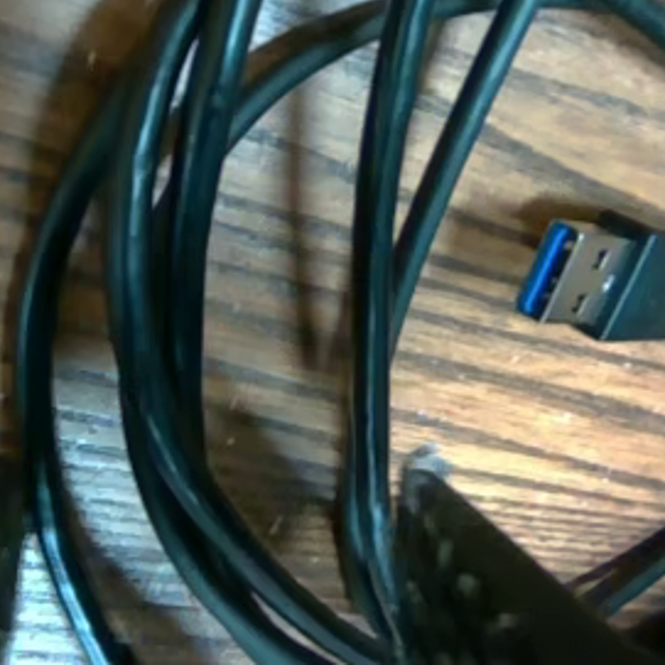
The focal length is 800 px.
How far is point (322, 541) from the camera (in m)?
0.12
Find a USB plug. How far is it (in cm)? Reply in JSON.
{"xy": [624, 280], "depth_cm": 10.6}
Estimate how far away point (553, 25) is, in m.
0.10
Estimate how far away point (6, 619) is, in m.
0.09
